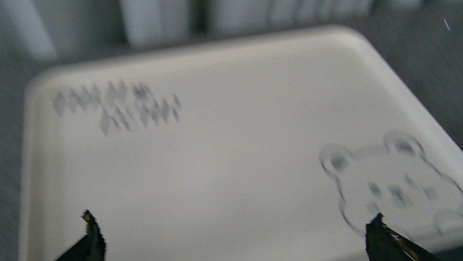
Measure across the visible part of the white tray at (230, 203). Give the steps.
Physical span ≈ 39.5 cm
Opposite edges: (21, 221), (426, 112)
Span in pixels = √((426 - 21)² + (221 - 112)²) = 419 px
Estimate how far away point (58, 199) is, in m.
0.284
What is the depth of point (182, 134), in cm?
33.5
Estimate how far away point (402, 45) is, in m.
0.433
